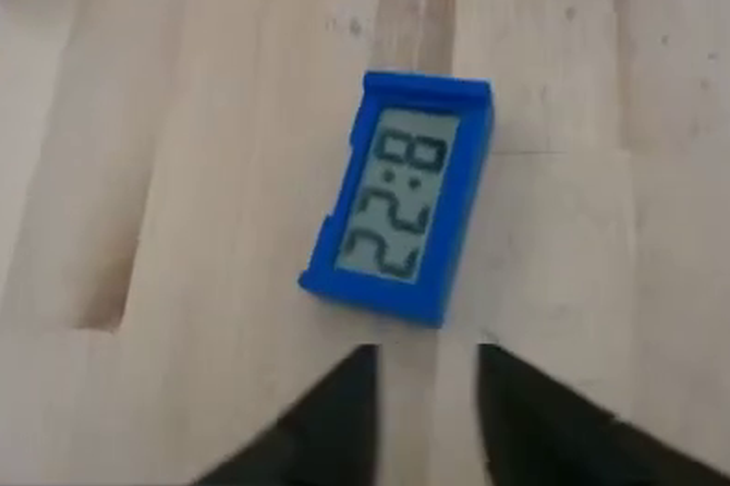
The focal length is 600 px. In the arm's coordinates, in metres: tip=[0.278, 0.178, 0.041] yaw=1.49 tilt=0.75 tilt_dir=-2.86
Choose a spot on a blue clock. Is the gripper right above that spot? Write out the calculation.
Blue clock: at (398, 200)
Spot straight below the gripper: (467, 396)
Offset right in the picture ≈ -0.013 m
Offset up in the picture ≈ 0.048 m
Picture right, in the arm's axes = (cos(yaw), sin(yaw)) = (cos(1.49), sin(1.49)) = (0.081, 0.997)
Picture up, in the arm's axes = (-sin(yaw), cos(yaw)) = (-0.997, 0.081)
Move = offset right × picture right + offset up × picture up = -0.013 × (0.081, 0.997) + 0.048 × (-0.997, 0.081) = (-0.049, -0.009) m
Target = tip + move = (0.278, 0.178) + (-0.049, -0.009) = (0.229, 0.169) m
Distance to move = √((-0.049)² + (-0.009)²) = 0.050 m
Lined up (within 0.02 m)? 0.050 ≥ 0.02, so no
